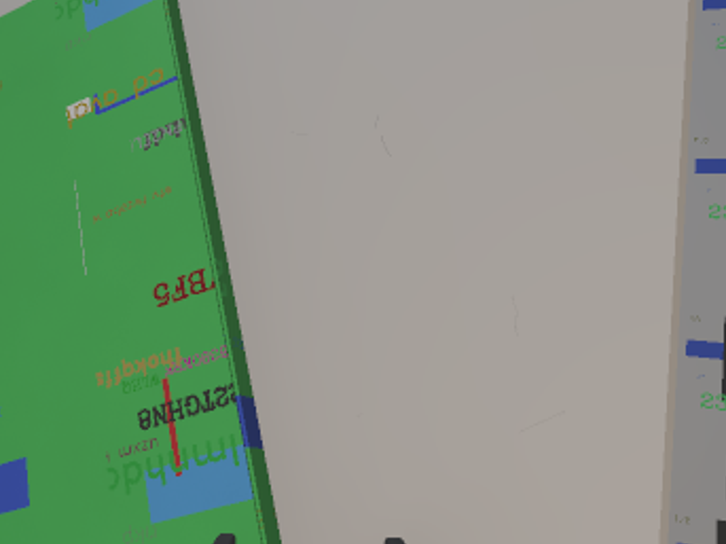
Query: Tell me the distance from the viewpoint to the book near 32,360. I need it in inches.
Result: Roughly 7.7 inches
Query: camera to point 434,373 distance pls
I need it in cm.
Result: Roughly 17.5 centimeters
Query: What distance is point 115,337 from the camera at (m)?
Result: Roughly 0.191 meters
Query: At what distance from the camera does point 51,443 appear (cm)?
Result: Roughly 18.6 centimeters
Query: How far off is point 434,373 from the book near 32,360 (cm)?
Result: Roughly 12.2 centimeters
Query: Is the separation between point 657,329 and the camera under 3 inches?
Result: No
